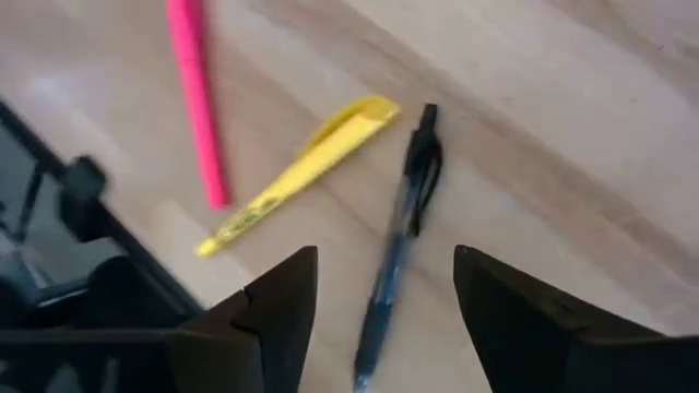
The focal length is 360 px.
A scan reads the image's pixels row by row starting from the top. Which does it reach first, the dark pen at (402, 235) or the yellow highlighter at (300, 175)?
The yellow highlighter.
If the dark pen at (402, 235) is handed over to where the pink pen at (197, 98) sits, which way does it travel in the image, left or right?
Left.
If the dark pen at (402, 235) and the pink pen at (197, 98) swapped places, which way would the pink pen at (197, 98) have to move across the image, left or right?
Right.
